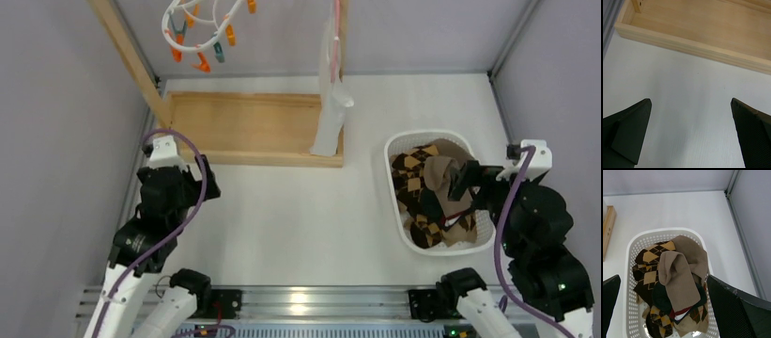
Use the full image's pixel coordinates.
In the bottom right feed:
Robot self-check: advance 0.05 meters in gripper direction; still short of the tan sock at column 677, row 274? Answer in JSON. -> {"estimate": true}
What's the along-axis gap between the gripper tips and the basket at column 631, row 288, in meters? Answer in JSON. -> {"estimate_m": 0.11}
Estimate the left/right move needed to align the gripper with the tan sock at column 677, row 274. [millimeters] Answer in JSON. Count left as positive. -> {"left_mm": -33}
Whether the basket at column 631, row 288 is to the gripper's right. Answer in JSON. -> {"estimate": false}
